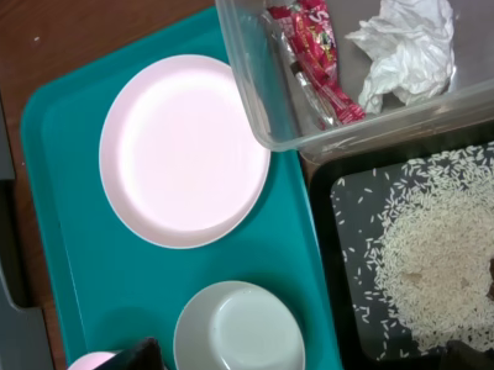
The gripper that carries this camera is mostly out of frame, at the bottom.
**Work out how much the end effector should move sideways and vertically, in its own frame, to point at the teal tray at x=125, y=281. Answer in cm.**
left 18.7 cm, then down 17.1 cm

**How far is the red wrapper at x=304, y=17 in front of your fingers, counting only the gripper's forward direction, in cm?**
31.7 cm

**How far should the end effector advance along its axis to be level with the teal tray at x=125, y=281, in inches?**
11.1 in

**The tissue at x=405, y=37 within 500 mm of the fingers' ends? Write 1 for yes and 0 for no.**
1

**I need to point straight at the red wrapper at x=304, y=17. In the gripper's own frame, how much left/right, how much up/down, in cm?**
right 0.2 cm, then up 8.2 cm

